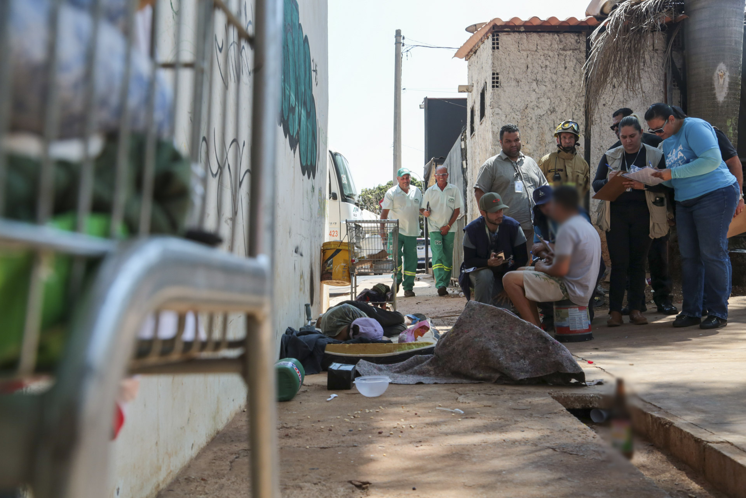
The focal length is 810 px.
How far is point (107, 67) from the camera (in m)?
1.62
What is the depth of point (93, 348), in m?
1.41
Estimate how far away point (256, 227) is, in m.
1.87
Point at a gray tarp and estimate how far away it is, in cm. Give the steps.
Pixel: (487, 355)
Endpoints: (357, 363), (565, 350)
Apparent span = √((565 − 357)² + (363 − 350)²) = 208 px
Physical span ≈ 121.4 cm
Distance from the camera = focal length × physical span / apparent span = 810 × 121.4 / 208 = 472.8 cm
